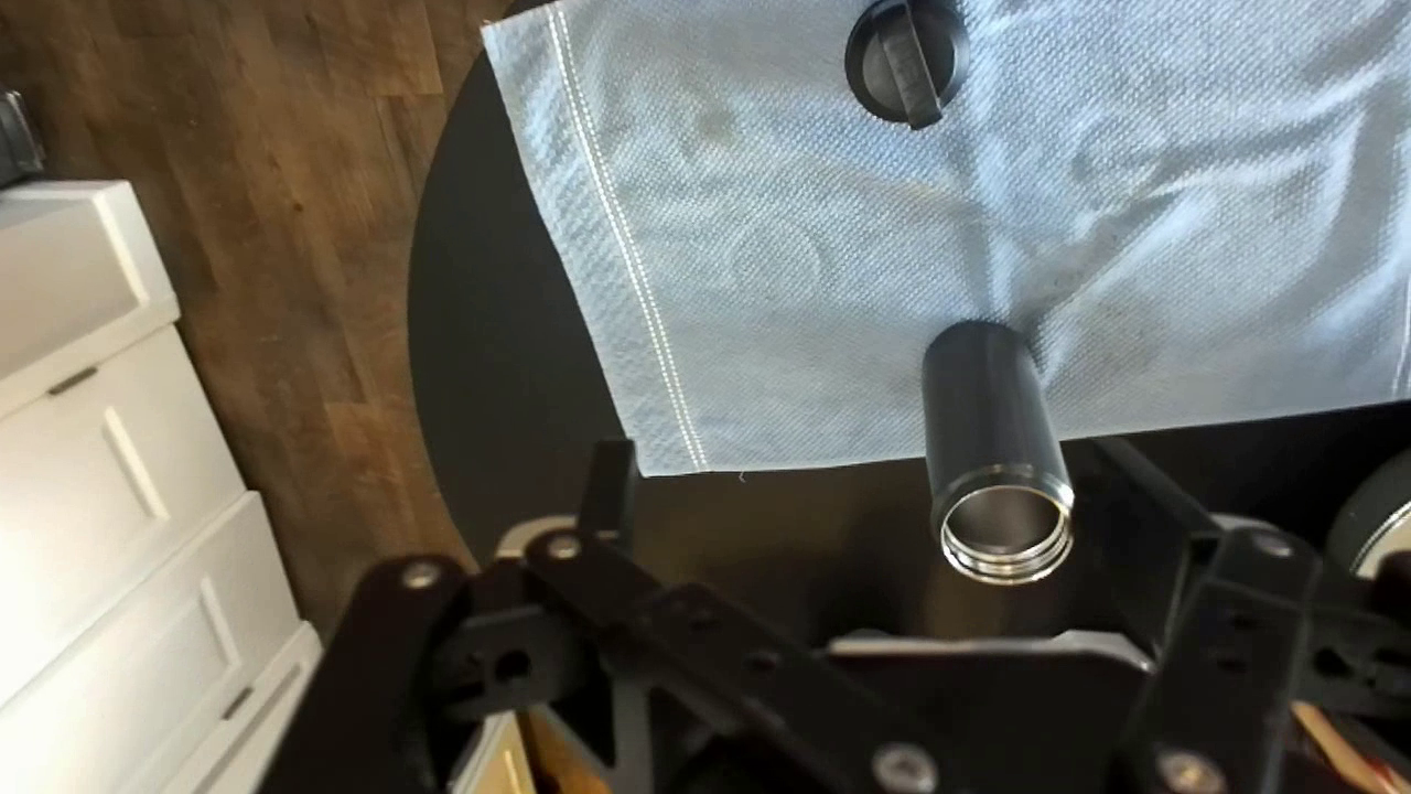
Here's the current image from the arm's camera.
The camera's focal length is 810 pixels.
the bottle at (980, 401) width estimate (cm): 8.1
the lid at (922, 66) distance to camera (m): 0.471
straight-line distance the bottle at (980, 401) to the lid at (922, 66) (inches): 8.4
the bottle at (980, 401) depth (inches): 21.1
